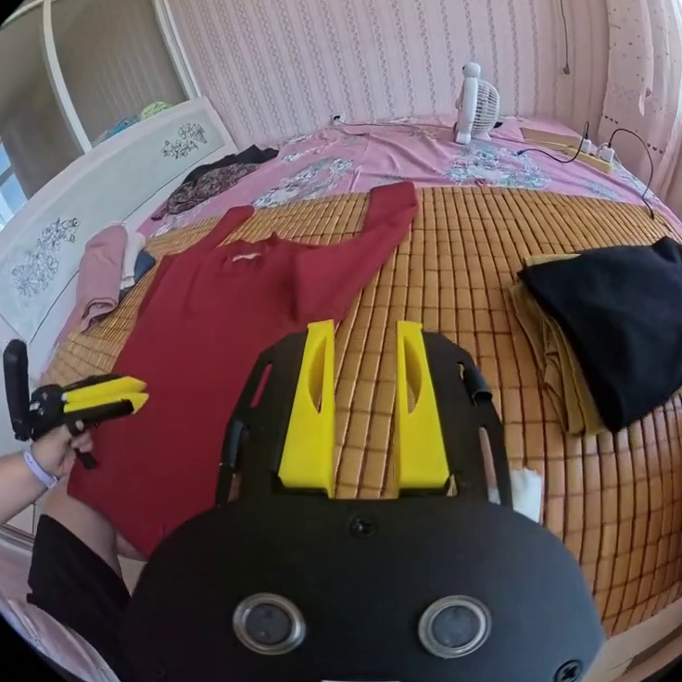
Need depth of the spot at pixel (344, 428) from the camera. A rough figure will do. Approx. 0.26m
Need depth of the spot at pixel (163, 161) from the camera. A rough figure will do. Approx. 1.01m
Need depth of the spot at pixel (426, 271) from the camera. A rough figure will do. Approx. 0.36m
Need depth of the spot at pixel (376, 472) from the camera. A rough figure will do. Approx. 0.23m
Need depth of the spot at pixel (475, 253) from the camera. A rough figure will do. Approx. 0.36m
